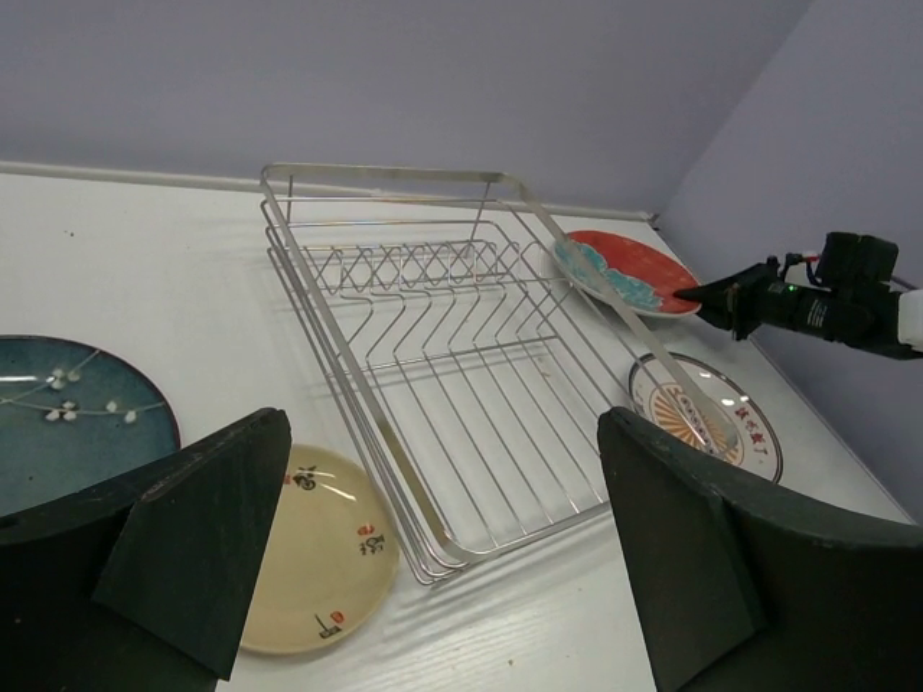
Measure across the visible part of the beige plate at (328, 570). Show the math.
Physical span ≈ 14.0 cm
Edges: (306, 651), (355, 466)
Span in pixels = √((355 − 306)² + (651 − 466)²) = 191 px
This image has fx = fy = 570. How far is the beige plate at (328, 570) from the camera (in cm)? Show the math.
Depth = focal length × physical span / span in pixels = 570 × 14.0 / 191 = 41.8 cm
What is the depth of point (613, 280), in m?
0.787
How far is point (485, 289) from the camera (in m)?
0.691
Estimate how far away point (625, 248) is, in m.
0.849
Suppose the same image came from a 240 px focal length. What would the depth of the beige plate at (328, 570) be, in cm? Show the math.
Depth = focal length × physical span / span in pixels = 240 × 14.0 / 191 = 17.6 cm
